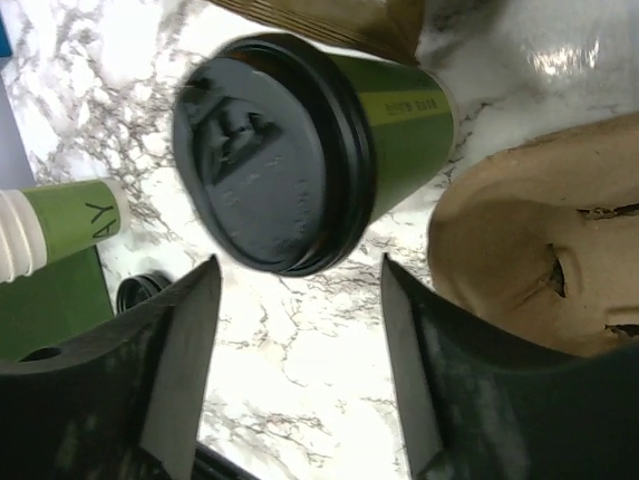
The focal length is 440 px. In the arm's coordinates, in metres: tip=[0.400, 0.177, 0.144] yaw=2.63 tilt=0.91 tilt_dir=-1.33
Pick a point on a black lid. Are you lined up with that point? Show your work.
Black lid: at (273, 151)
Where the gripper would land if lowered straight down: (311, 267)
Error right in the picture ~ -0.010 m
Error up in the picture ~ 0.041 m
Picture right, in the arm's axes = (cos(yaw), sin(yaw)) = (cos(2.63), sin(2.63)) = (-0.872, 0.490)
Picture up, in the arm's axes = (-sin(yaw), cos(yaw)) = (-0.490, -0.872)
Move = error right * picture right + error up * picture up = -0.010 * (-0.872, 0.490) + 0.041 * (-0.490, -0.872) = (-0.011, -0.041) m
Goal = tip + move = (0.400, 0.177) + (-0.011, -0.041) = (0.389, 0.136) m
Length of the move = sqrt((-0.011)**2 + (-0.041)**2) = 0.042 m
Lined up (within 0.02 m)? 0.042 >= 0.02, so no
